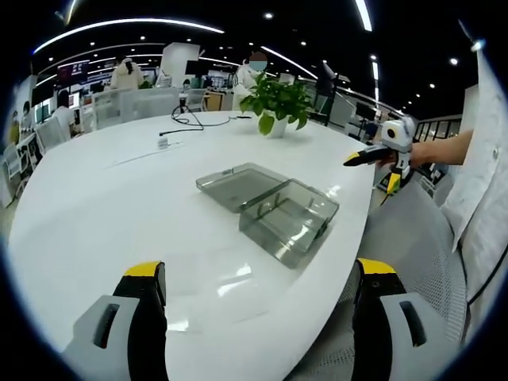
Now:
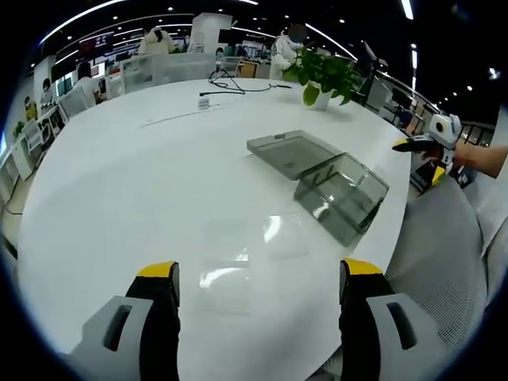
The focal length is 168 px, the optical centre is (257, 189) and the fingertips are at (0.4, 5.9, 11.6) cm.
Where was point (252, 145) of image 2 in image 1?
[200, 183]
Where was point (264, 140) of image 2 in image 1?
[212, 177]
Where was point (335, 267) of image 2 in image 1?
[282, 289]
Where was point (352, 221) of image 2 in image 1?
[299, 244]
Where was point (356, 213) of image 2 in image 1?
[304, 236]
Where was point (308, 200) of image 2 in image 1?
[253, 230]
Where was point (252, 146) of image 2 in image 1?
[200, 184]
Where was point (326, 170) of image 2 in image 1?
[273, 198]
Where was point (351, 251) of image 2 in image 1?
[300, 273]
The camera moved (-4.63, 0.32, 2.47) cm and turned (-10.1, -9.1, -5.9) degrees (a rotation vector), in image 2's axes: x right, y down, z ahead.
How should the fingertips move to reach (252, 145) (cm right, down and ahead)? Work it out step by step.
Same point in image 1: (200, 183)
Lens distortion: too large to triangulate
Depth ≈ 28.3 cm
Right of the camera ≈ -1.0 cm
Down from the camera ≈ -7.7 cm
Offset = (right, down, depth) − fingertips = (-1.0, -7.7, 28.3) − (0.4, 5.9, 11.6) = (-1.4, -13.6, 16.7) cm
Between the fingers? no
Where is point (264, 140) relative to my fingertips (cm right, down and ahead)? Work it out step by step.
Same point in image 1: (212, 177)
Lens distortion: too large to triangulate
Depth ≈ 31.0 cm
Right of the camera ≈ 1.3 cm
Down from the camera ≈ -9.5 cm
Offset = (right, down, depth) − fingertips = (1.3, -9.5, 31.0) − (0.4, 5.9, 11.6) = (0.9, -15.4, 19.4) cm
Between the fingers? no
